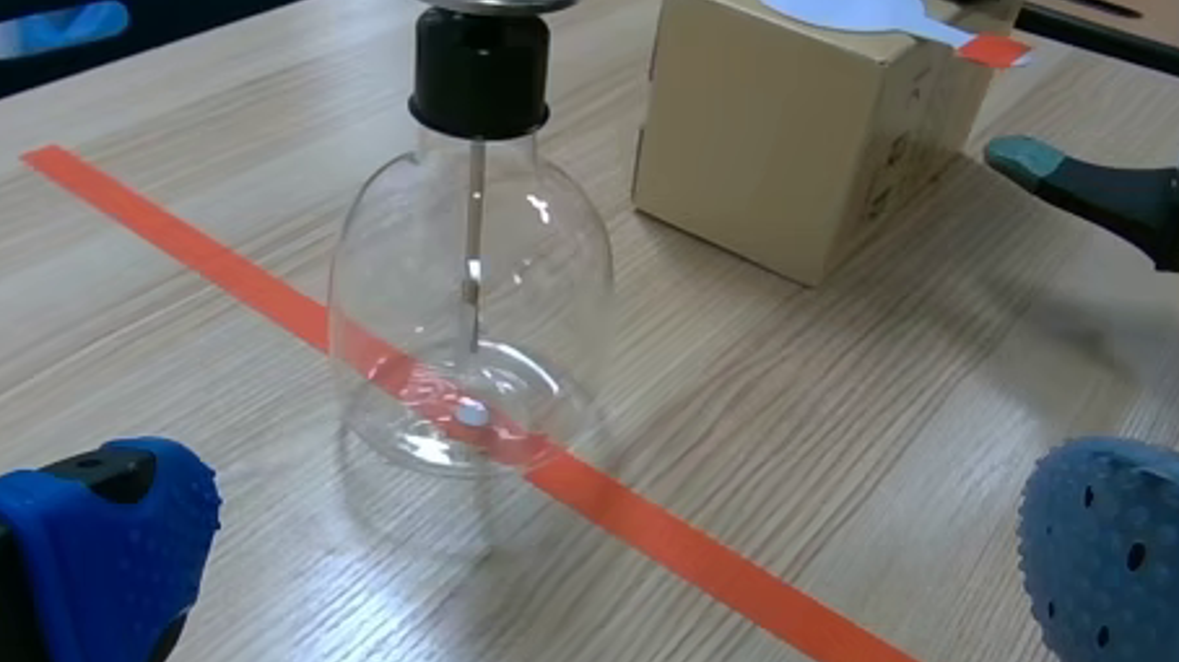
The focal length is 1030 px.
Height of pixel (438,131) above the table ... 4.6 in
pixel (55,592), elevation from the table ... 7.1 in
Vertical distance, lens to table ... 9.9 in
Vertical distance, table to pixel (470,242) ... 3.5 in
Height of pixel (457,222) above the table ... 3.7 in
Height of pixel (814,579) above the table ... 0.0 in
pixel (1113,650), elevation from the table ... 6.9 in
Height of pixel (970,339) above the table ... 0.0 in
